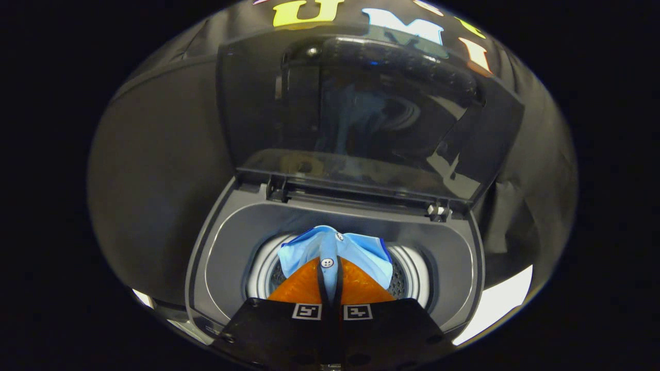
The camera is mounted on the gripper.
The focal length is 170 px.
Question: Distance from pixel (449, 140) to the drum seen at (412, 278)? No need to be exact.
Answer: 0.22 m

Question: What's the depth to the drum seen at (412, 278)? No need to be exact.
Answer: 0.19 m

Question: I'd like the distance from the camera to the washer seen at (216, 268). No need to be exact.
Answer: 0.13 m

